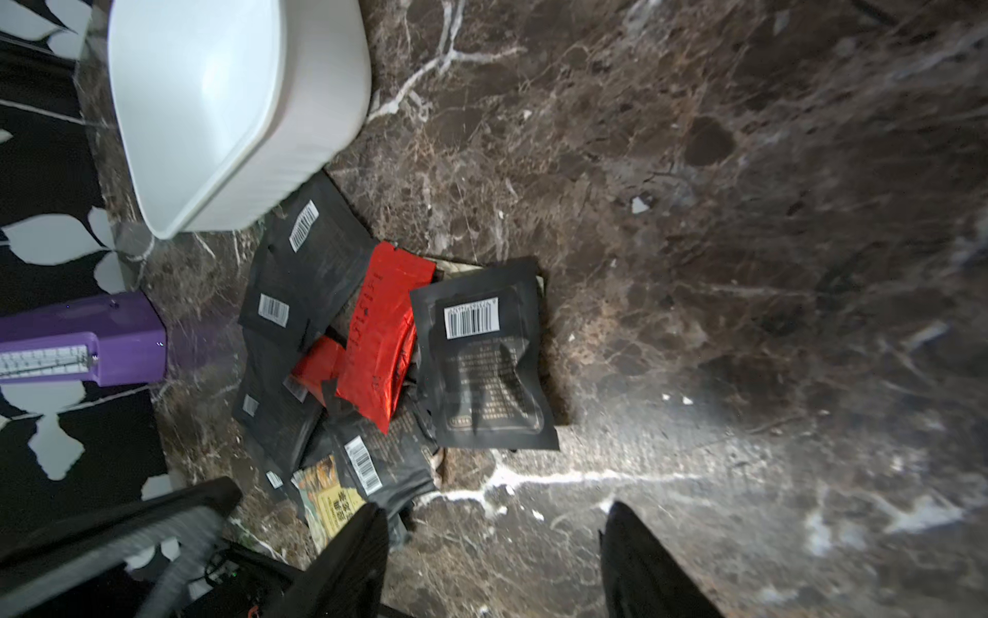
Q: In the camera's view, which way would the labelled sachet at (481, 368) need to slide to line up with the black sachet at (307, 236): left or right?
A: left
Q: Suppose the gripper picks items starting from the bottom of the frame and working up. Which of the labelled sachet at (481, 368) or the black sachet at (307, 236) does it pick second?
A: the black sachet
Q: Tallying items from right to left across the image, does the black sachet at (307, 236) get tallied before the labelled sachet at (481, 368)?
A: no
